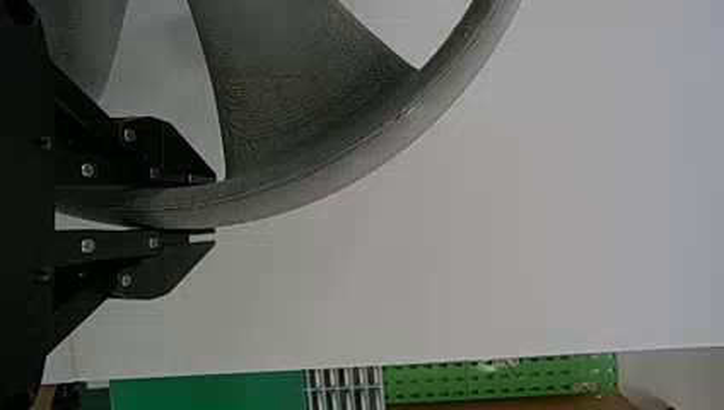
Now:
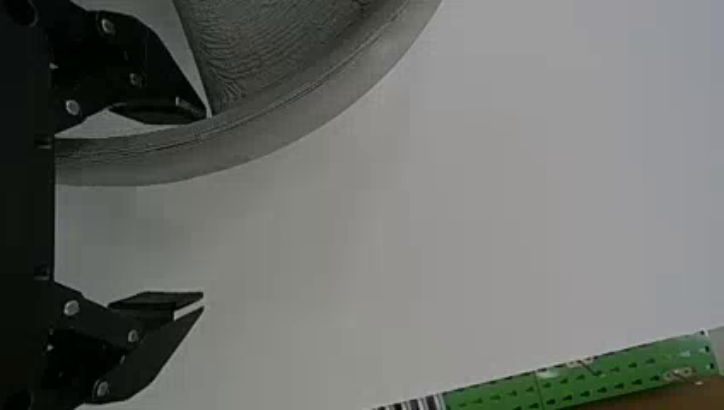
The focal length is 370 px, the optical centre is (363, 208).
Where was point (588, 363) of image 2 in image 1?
[513, 365]
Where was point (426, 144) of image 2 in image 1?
[390, 193]
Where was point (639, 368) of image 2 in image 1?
[555, 376]
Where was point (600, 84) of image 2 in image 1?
[519, 177]
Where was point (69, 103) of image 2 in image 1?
on the gripper
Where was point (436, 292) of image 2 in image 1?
[376, 297]
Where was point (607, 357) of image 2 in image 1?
[530, 363]
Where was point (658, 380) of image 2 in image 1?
[568, 389]
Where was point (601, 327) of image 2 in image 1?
[483, 341]
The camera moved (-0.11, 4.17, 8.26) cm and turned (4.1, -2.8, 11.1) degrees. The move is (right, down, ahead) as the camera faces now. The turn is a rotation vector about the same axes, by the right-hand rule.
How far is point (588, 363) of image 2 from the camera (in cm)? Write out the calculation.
In image 1: (513, 365)
Lens distortion: small
Without the rotation = (513, 365) rotated by (-4.1, 2.8, -11.1) degrees = (571, 365)
Disparity in x = 571 − 588 = -17 px
Pixels from centre = 571 − 363 = 208 px
Depth = (focal length × move right − pixels from centre × move ahead) ÷ disparity = (370 × (-0.11) − 208 × 8.26) ÷ (-17) = (-40.7 − 1718.08) ÷ (-17) = -1758.78 ÷ (-17) = 103.5 cm
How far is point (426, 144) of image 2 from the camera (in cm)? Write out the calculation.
In image 1: (390, 193)
Lens distortion: small
Without the rotation = (390, 193) rotated by (-4.1, 2.8, -11.1) degrees = (407, 213)
Disparity in y = 213 − 144 = 69 px
Pixels from centre = 213 − 208 = 5 px
Depth = (focal length × move down − pixels from centre × move ahead) ÷ disparity = (370 × 4.17 − 5 × 8.26) ÷ 69 = (1542.9 − 41.3) ÷ 69 = 1501.6 ÷ 69 = 21.8 cm
